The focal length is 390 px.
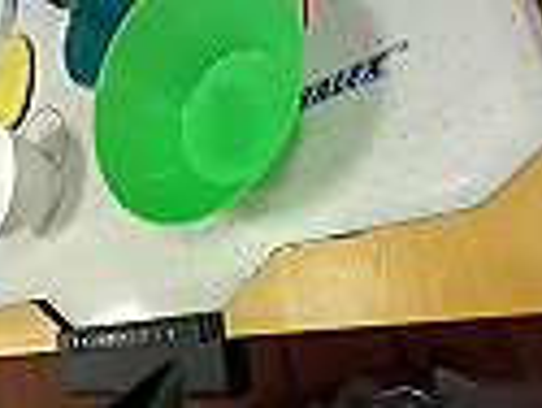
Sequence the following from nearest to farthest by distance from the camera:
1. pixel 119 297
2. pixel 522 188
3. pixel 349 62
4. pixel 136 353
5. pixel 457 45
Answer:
pixel 522 188, pixel 457 45, pixel 349 62, pixel 136 353, pixel 119 297

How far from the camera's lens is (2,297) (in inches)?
21.98

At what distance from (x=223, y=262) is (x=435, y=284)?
174mm

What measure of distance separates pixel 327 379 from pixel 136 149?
931 millimetres

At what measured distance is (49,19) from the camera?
1.874 feet

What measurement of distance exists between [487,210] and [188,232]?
24.6 centimetres

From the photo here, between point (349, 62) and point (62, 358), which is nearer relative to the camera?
point (349, 62)

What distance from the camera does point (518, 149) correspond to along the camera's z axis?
238mm

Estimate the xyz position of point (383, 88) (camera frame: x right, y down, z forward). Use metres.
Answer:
(0.080, -0.083, 0.285)

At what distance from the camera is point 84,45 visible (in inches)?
19.21

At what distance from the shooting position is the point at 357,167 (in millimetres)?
288

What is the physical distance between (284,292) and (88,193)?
0.302m

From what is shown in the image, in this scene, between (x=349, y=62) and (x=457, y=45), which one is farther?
(x=349, y=62)

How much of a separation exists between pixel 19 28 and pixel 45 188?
0.344m

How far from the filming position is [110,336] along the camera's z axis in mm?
372

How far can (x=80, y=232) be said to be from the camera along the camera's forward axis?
46.8 centimetres

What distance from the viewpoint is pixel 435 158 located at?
0.261 meters

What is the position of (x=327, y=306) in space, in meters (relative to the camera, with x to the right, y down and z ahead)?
(0.039, 0.071, 0.274)

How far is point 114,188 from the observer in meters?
0.322

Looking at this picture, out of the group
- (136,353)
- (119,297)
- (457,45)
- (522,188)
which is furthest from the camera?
(119,297)

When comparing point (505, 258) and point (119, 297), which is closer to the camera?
point (505, 258)

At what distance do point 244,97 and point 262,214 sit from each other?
0.359 feet

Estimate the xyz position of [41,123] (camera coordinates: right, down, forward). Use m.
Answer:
(-0.333, -0.117, 0.550)
